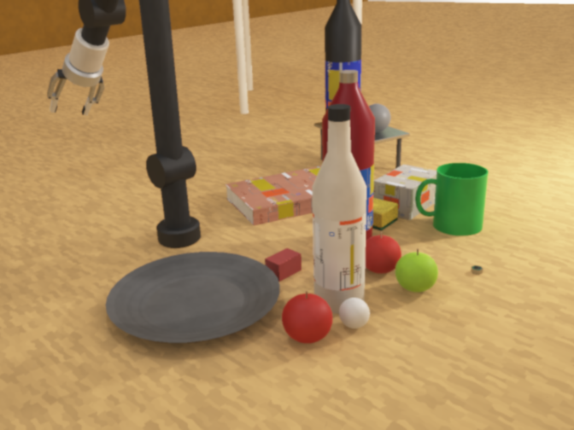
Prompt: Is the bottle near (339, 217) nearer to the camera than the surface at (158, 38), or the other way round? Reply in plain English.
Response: Weighing the surface at (158, 38) against the bottle near (339, 217) for camera distance, the nearer is the bottle near (339, 217).

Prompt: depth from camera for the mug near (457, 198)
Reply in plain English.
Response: The mug near (457, 198) lies at roughly 108.8 centimeters from the camera.

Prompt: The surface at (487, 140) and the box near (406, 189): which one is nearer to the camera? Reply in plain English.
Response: Looking at the surface at (487, 140) and the box near (406, 189), the camera sits closer to the box near (406, 189).

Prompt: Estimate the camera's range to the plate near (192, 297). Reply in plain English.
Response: The z-distance from the camera to the plate near (192, 297) is 93.6 centimeters.

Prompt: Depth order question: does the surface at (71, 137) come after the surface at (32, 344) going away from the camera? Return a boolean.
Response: true

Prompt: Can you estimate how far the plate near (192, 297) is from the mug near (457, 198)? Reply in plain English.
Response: The real-world distance between the mug near (457, 198) and the plate near (192, 297) is approximately 50.3 centimeters.

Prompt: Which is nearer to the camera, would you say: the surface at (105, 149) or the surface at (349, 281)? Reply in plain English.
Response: Between the surface at (105, 149) and the surface at (349, 281), the one that comes first in depth is the surface at (349, 281).

